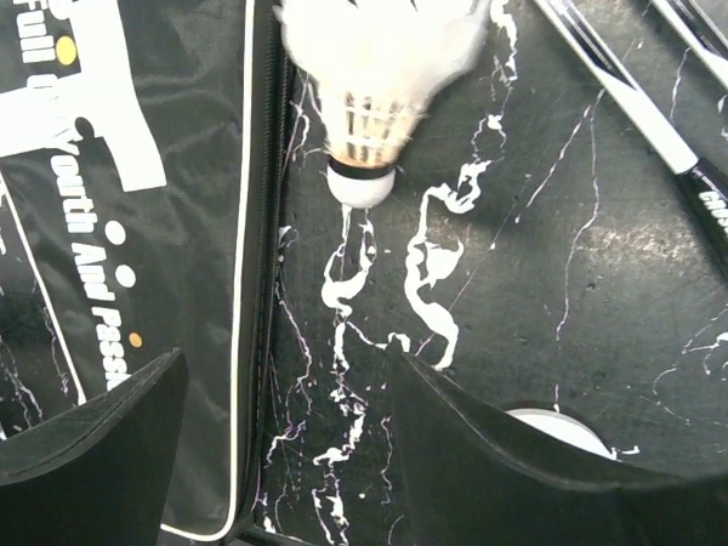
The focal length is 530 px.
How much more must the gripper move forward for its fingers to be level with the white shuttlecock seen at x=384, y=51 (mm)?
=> Roughly 92 millimetres ahead of the tips.
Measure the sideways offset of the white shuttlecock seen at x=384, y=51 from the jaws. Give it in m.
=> Best guess: 0.031 metres right.
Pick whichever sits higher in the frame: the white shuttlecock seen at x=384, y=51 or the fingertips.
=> In the frame, the white shuttlecock seen at x=384, y=51 appears higher than the fingertips.
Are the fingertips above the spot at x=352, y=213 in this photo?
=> No.
